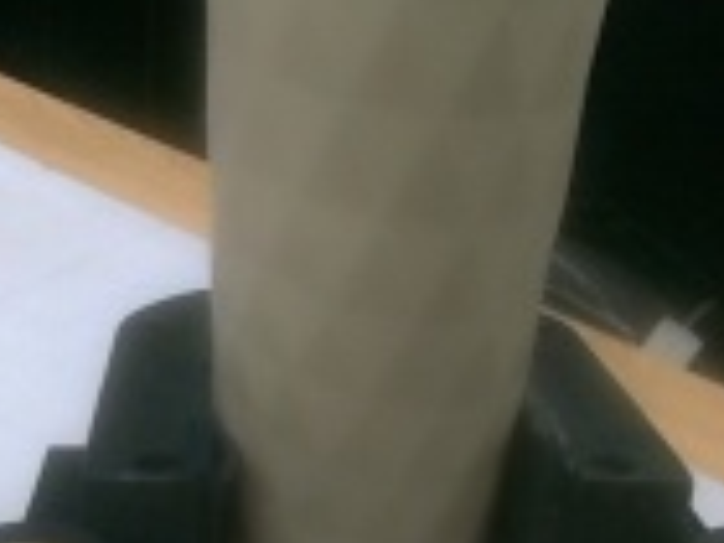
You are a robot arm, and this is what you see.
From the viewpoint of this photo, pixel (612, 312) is 190.9 cm away.
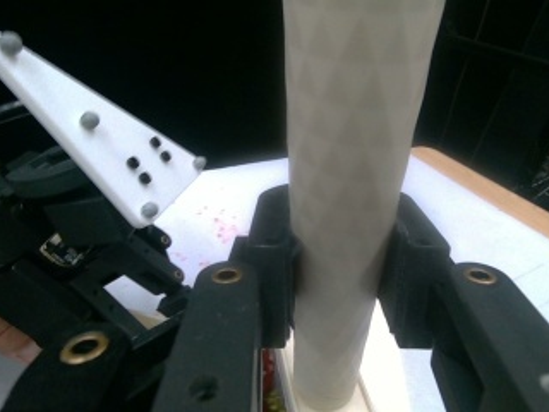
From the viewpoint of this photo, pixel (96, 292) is 16.7 cm away.
